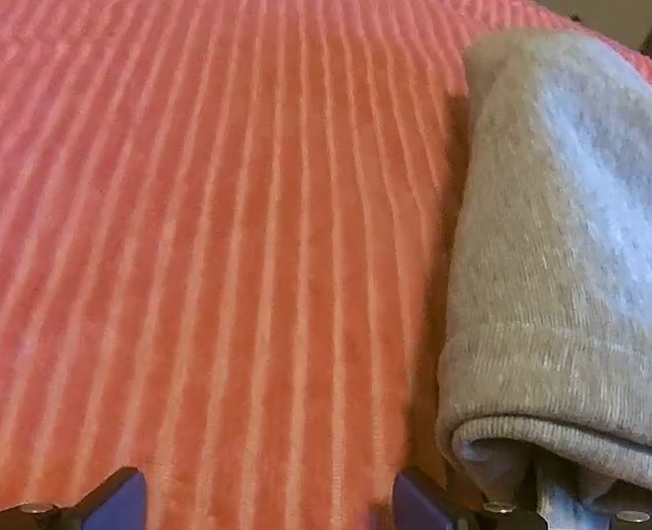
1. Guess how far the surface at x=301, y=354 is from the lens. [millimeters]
around 216 millimeters
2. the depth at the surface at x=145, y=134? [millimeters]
around 274 millimeters
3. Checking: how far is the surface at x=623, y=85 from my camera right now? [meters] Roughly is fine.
around 0.29 meters
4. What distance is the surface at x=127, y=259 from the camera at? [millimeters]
around 227 millimeters
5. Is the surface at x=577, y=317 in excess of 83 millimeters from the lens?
yes
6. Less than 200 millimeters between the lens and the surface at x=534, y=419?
yes
